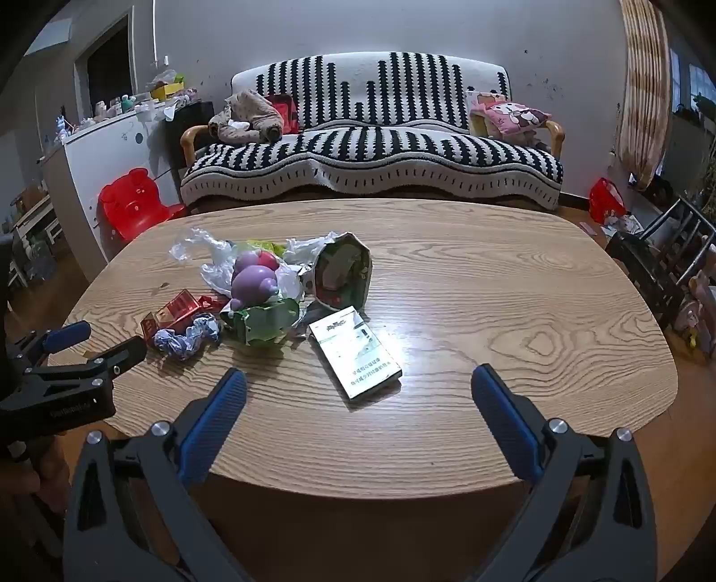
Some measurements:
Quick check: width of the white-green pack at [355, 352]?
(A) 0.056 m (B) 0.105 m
A
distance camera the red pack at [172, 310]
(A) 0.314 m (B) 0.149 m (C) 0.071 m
A
